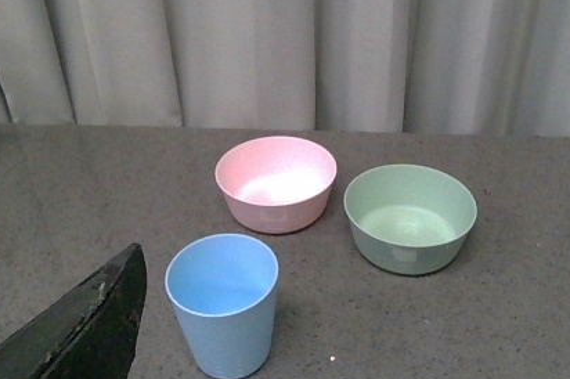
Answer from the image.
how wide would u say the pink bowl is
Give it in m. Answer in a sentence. In reality, the pink bowl is 0.113 meters wide.
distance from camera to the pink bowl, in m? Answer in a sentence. In this image, the depth of the pink bowl is roughly 0.600 meters.
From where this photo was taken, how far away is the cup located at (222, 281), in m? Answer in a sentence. The depth of the cup located at (222, 281) is 0.415 meters.
